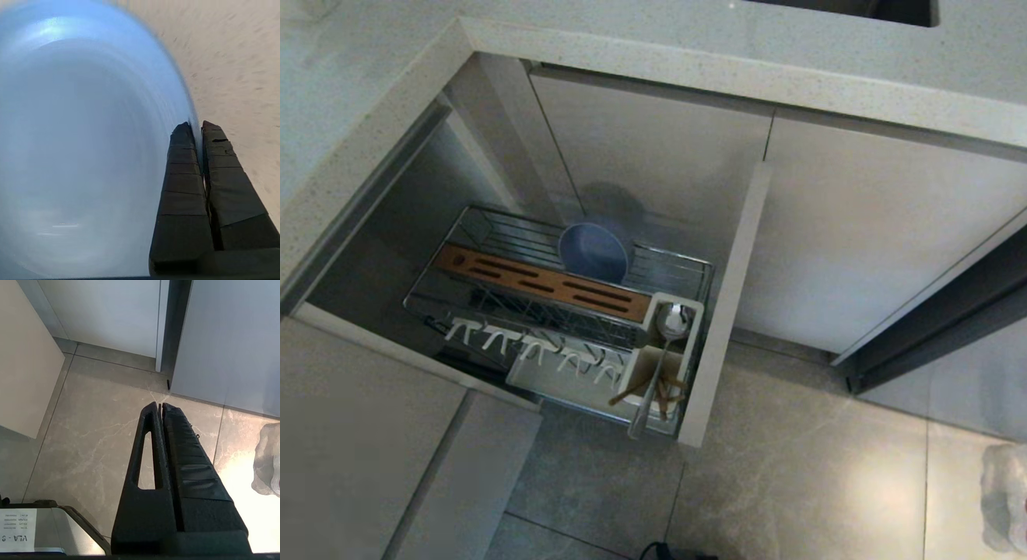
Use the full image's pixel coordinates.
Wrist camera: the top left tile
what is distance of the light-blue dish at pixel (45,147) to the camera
0.219m
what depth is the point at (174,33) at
0.225m
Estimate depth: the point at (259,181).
0.191m
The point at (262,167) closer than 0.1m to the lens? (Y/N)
N
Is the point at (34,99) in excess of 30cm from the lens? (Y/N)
N
